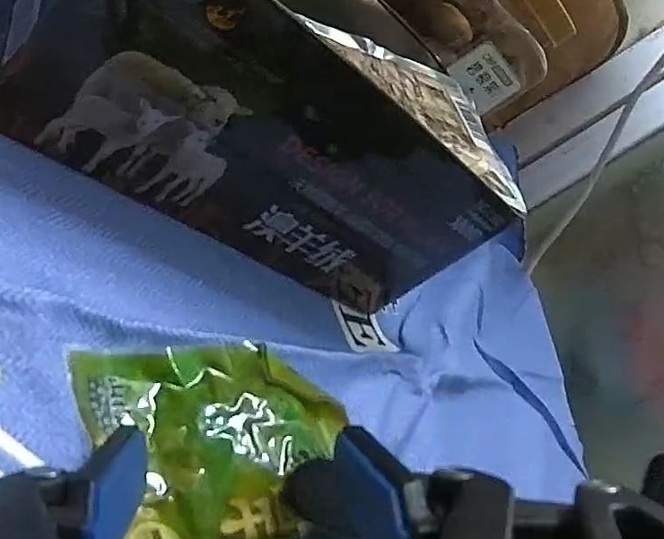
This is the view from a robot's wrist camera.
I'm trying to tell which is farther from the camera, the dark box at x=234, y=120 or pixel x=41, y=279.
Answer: The dark box at x=234, y=120.
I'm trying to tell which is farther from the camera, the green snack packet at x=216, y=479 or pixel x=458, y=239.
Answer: Pixel x=458, y=239.
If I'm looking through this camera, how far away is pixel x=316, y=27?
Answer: 19 cm.
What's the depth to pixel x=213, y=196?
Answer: 22 cm.
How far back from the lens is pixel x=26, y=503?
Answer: 8 cm.
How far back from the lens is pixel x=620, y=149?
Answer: 62 cm.
